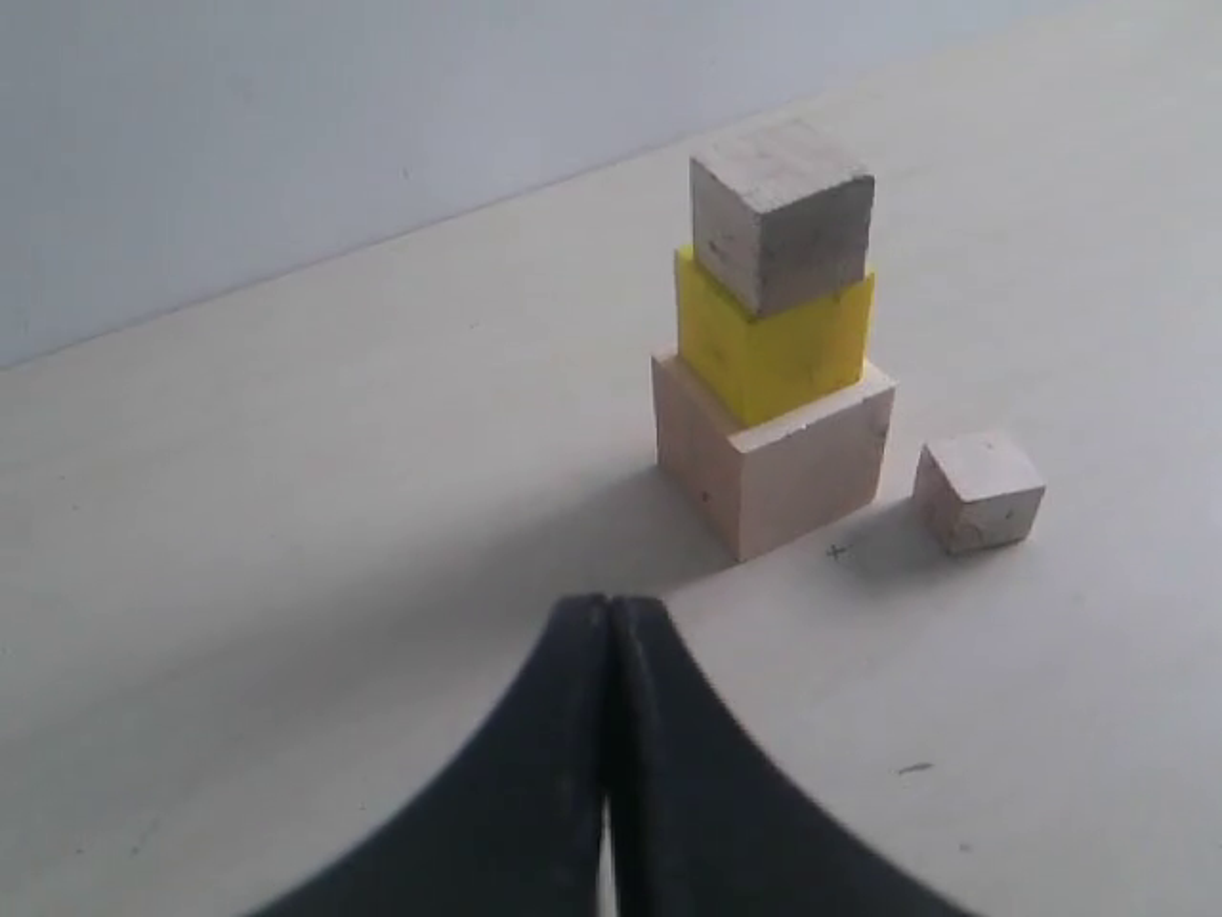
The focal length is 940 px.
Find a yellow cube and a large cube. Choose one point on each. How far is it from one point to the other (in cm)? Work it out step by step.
Yellow cube: pixel (770, 363), depth ≈ 38.3 cm
Large cube: pixel (770, 482), depth ≈ 41.7 cm
Difference across the image ≈ 5.1 cm
Depth difference = 41.7 − 38.3 = 3.4 cm
Straight-line distance = √(difference across the image² + depth difference²) = √(5.1² + 3.4²) = 6.1 cm
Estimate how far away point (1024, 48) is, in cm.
79.9
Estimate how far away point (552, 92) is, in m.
0.665
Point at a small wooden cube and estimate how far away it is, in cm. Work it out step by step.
Location: (978, 491)
Edge pixels: (917, 503), (1041, 478)
Size in the image = √((1041 − 917)² + (503 − 478)²) = 126 px
Physical size ≈ 5.6 cm
Distance = focal length × physical size ÷ size in the image = 940 × 5.6 ÷ 126 = 41.8 cm
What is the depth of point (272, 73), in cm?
57.0
